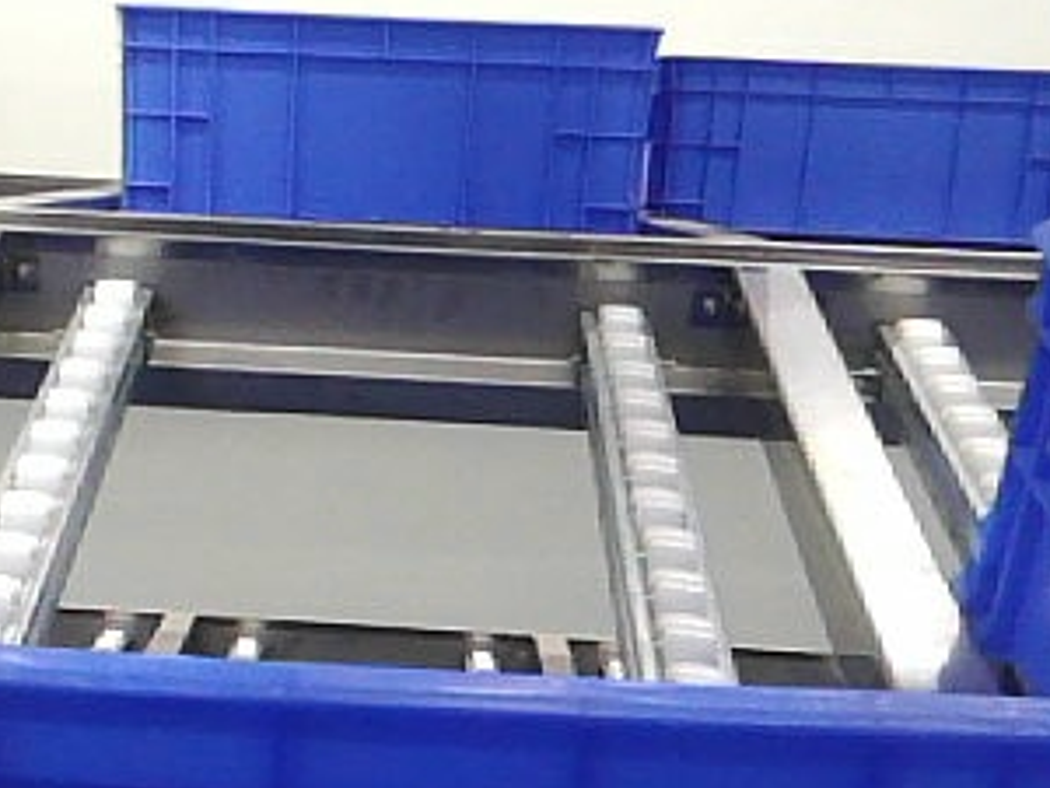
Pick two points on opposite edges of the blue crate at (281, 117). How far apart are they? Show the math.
True span ≈ 39.7 cm
Edge pixels: (126, 108), (644, 131)
Span in pixels = sqrt((644 - 126)^2 + (131 - 108)^2) = 519 px
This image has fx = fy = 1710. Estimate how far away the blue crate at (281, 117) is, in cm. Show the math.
Distance = focal length * true span / span in pixels = 1710 * 39.7 / 519 = 130.8 cm
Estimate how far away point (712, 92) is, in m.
1.576
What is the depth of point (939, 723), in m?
0.380
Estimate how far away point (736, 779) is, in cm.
38.7
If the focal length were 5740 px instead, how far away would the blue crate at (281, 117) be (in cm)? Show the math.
Distance = focal length * true span / span in pixels = 5740 * 39.7 / 519 = 439.1 cm
